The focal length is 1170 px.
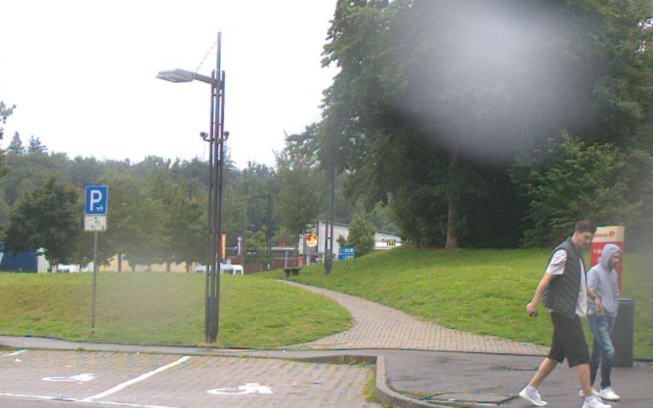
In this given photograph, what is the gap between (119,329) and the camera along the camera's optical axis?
25.7 meters

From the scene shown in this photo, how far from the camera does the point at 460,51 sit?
1739 inches

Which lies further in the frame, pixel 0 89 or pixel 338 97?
pixel 0 89

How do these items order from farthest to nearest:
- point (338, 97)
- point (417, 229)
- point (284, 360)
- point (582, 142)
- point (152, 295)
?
point (417, 229) → point (338, 97) → point (582, 142) → point (152, 295) → point (284, 360)

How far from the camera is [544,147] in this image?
145ft

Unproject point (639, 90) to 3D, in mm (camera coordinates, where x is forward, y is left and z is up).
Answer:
(43803, -11577, 4005)

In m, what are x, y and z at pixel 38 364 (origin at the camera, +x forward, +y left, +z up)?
(19.91, 4.94, -2.60)

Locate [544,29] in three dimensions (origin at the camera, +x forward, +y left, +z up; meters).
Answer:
(41.90, -7.69, 5.88)

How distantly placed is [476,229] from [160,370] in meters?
33.6

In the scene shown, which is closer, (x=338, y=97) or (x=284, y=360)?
(x=284, y=360)

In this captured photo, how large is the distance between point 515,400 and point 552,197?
1158 inches

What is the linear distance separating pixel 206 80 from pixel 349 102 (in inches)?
897

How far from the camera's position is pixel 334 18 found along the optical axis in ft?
145

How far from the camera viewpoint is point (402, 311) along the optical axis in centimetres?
2899

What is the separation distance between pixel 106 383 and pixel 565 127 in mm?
31579

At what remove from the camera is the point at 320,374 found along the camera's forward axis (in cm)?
1724

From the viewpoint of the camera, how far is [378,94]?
43049 mm

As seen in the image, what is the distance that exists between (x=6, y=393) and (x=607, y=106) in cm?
3077

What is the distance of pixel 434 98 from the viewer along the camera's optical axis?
4613 cm

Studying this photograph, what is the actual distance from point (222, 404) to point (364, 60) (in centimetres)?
3030

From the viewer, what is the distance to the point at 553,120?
44.7m

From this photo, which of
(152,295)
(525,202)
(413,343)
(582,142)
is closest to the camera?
(413,343)

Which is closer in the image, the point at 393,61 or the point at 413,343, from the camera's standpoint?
the point at 413,343
